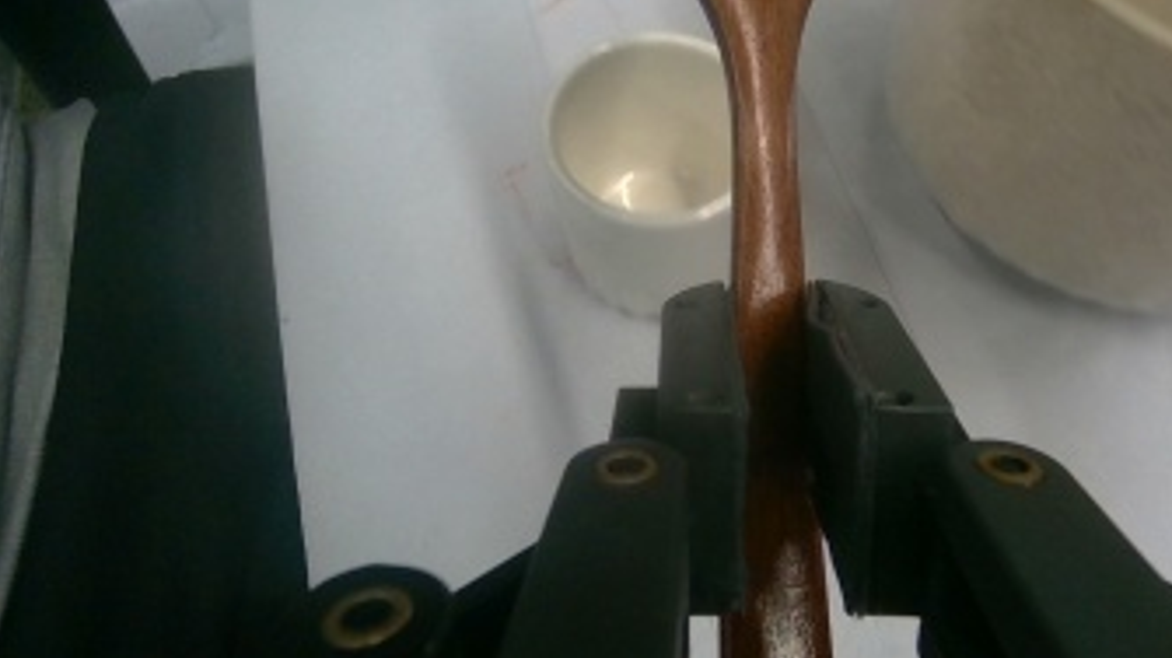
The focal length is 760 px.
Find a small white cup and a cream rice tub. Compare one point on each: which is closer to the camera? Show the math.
Small white cup: pixel (638, 106), depth ≈ 23.4 cm
Cream rice tub: pixel (1170, 61), depth ≈ 15.3 cm
Comparison: 15.3 < 23.4
Closer: cream rice tub
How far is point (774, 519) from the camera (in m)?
0.090
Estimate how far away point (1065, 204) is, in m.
0.205
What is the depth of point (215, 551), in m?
0.290
